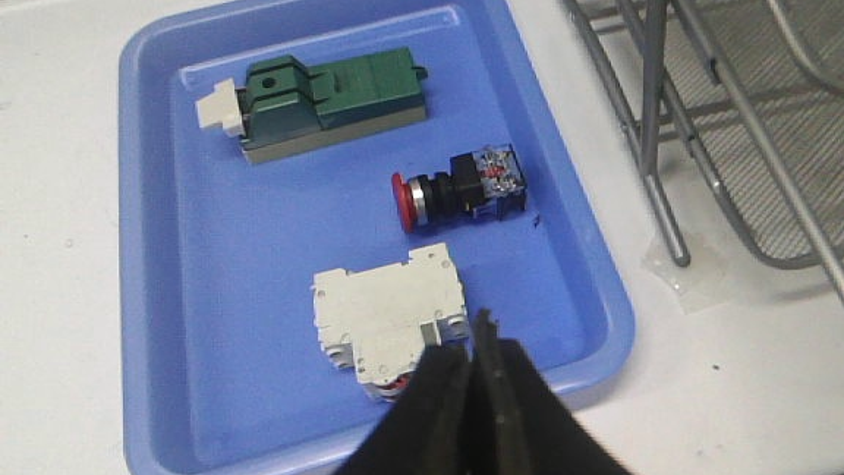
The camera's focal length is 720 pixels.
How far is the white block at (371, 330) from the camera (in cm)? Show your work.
Actual size ≈ 7.7 cm
Opposite edges: (319, 343), (465, 307)
Size in the image = √((465 - 319)² + (343 - 307)²) = 150 px
Distance = focal length × actual size / size in the image = 720 × 7.7 / 150 = 37.0 cm
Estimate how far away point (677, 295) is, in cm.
40.6
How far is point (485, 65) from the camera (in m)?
0.50
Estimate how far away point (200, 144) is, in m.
0.49
